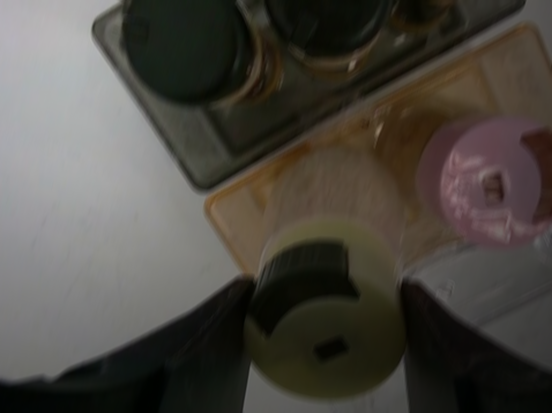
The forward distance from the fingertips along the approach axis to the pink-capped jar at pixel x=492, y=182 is 3.1 cm.
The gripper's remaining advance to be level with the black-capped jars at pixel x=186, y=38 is 5.7 cm.
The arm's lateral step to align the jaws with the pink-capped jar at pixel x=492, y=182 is 5.5 cm right.
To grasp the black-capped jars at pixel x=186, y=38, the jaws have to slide left.
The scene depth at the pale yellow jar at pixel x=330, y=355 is 12.5 cm.
